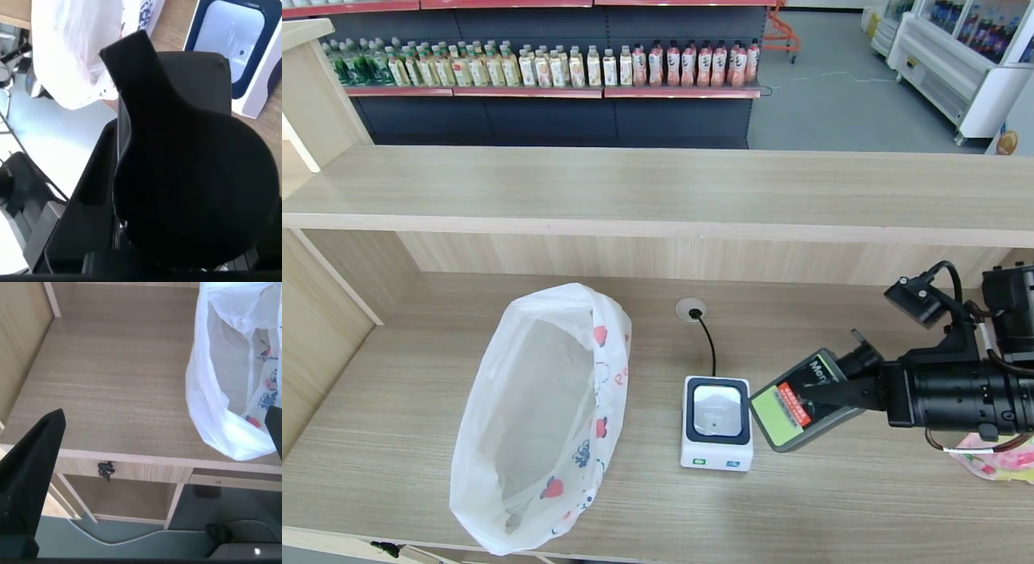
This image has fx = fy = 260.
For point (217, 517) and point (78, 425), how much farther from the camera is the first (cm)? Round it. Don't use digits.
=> fifty-nine centimetres
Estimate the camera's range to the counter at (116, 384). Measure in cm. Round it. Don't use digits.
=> forty-six centimetres
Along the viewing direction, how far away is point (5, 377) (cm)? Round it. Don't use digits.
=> forty-three centimetres
